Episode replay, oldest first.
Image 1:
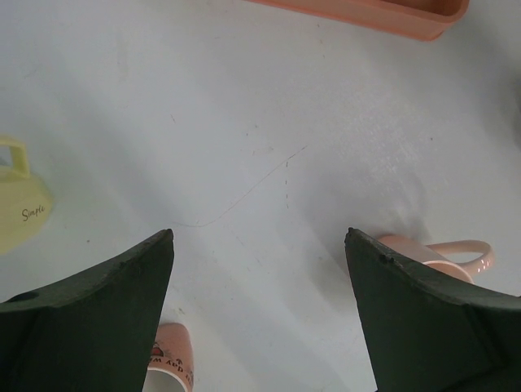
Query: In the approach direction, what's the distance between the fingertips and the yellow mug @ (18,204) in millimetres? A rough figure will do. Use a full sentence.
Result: To be level with the yellow mug @ (18,204), the gripper must still advance 86 mm.
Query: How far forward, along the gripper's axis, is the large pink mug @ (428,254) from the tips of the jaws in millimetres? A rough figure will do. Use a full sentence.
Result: The approach-axis offset between the TCP and the large pink mug @ (428,254) is 65 mm.
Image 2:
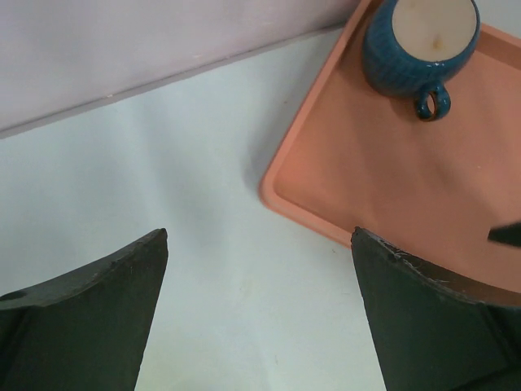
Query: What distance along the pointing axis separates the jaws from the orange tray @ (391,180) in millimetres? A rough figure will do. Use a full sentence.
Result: In the gripper's forward direction, the gap from the tips to the orange tray @ (391,180) measures 112 mm.
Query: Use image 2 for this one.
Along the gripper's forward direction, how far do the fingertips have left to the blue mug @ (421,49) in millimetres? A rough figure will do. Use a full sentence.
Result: Along the tool axis, the blue mug @ (421,49) sits beyond the tool tip by 148 mm.
